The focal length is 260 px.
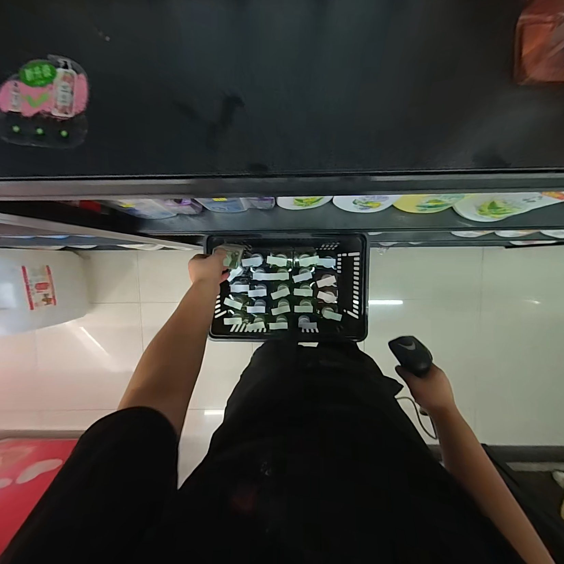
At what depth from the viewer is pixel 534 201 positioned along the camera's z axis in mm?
387

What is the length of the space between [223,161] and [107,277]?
161.5cm

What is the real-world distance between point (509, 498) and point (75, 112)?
0.683 metres

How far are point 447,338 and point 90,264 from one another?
2107mm

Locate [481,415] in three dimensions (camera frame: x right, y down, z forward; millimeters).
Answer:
(1111, 745, 1476)

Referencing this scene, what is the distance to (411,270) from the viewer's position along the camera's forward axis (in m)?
1.609

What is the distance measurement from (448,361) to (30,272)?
84.82 inches

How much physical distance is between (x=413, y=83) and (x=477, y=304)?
1551 millimetres

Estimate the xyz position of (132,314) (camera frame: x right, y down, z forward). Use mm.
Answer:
(-859, 186, 1526)

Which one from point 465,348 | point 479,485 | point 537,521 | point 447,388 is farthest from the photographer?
point 465,348

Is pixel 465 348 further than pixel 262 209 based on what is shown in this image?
Yes

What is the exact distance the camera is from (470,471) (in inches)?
16.90

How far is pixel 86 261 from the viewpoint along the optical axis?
1463 millimetres

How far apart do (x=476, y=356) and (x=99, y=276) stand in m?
2.195

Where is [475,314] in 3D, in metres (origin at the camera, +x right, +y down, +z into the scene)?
(1.060, 0.179, 1.451)

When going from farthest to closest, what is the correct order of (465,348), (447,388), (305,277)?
1. (465,348)
2. (305,277)
3. (447,388)

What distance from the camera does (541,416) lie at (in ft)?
4.644

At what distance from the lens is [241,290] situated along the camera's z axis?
809mm

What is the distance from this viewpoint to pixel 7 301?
106.7 cm

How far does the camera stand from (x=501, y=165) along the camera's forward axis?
0.188 meters

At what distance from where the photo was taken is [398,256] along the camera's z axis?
5.324 feet

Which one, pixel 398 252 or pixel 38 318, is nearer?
pixel 38 318

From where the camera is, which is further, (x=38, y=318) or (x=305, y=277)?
(x=38, y=318)
